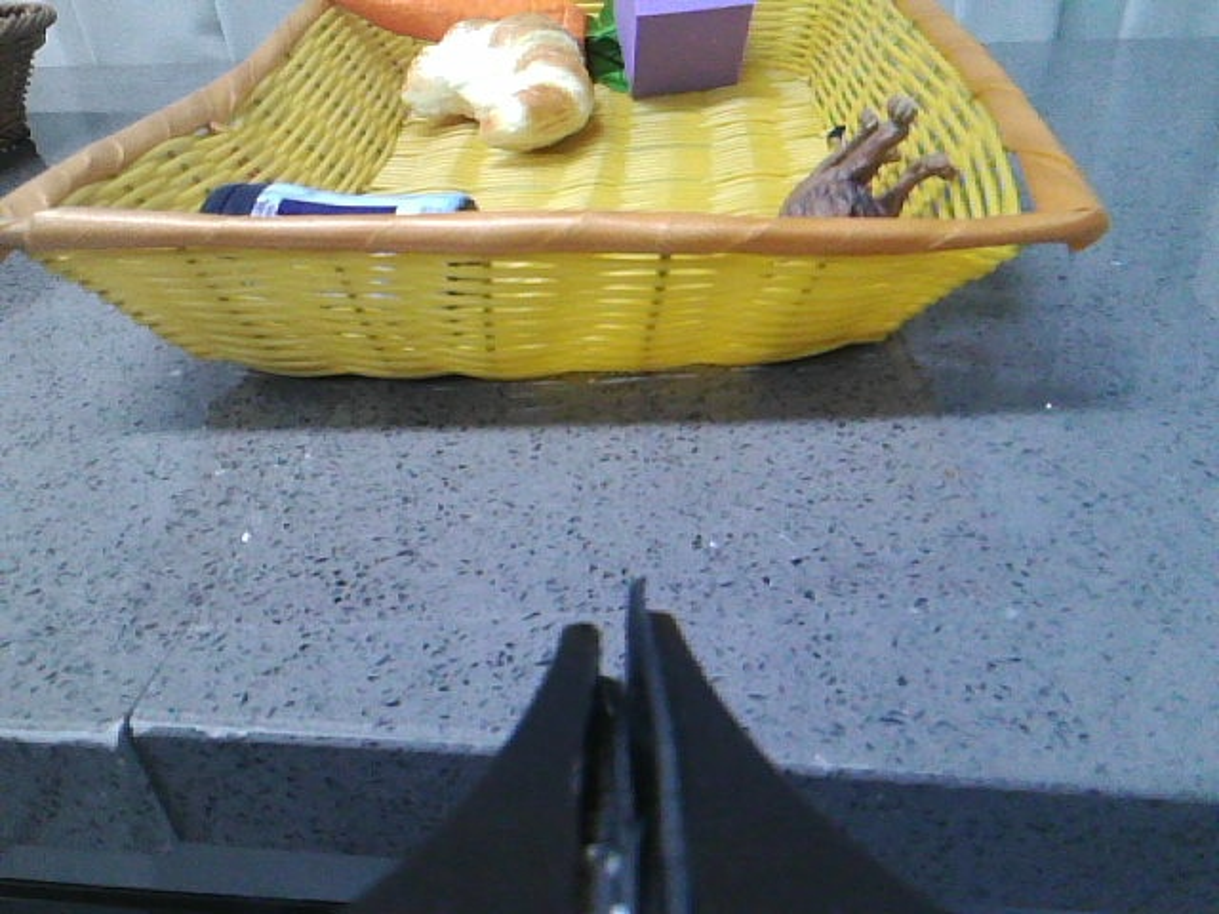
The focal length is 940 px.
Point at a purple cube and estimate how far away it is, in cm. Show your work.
Location: (682, 46)
Edge pixels: (623, 48), (743, 48)
Size in pixels = 743 - 623 = 120 px
Real size ≈ 6.2 cm
Distance from the camera = focal length × real size / size in pixels = 940 × 6.2 / 120 = 48.6 cm
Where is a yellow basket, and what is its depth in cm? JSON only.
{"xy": [623, 248], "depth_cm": 23.4}
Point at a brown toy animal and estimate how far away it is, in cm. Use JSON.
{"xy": [835, 189], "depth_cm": 28.5}
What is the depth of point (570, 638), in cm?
10.5
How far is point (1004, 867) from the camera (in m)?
0.181
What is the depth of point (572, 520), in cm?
23.6
